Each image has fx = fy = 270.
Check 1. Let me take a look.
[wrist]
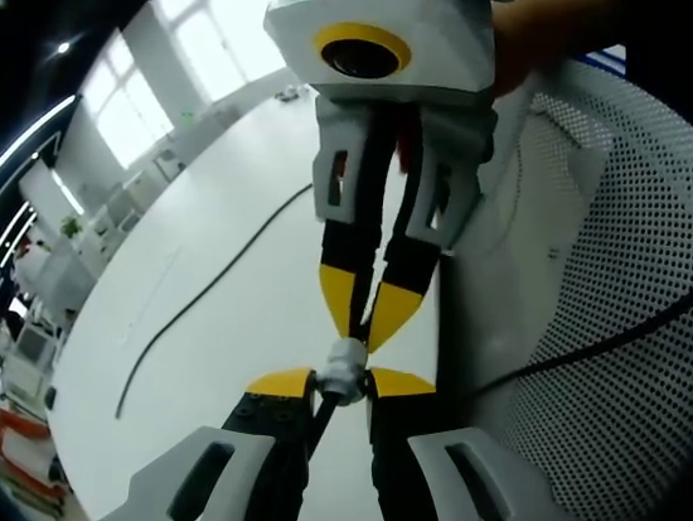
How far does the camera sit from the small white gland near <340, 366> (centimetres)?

10.8 cm

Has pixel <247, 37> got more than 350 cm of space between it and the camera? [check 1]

no

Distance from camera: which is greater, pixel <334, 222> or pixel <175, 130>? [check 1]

pixel <175, 130>

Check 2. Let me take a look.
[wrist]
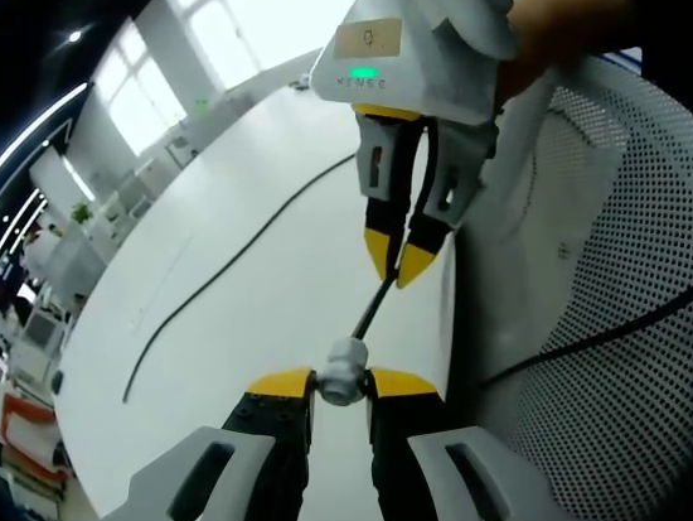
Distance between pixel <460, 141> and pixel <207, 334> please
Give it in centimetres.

38.3 cm

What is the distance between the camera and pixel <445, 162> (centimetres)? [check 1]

10.1 cm

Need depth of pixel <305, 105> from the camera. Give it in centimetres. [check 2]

96.3 cm

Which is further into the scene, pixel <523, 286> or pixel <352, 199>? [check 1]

pixel <523, 286>

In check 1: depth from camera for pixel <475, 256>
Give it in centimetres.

28.3 cm

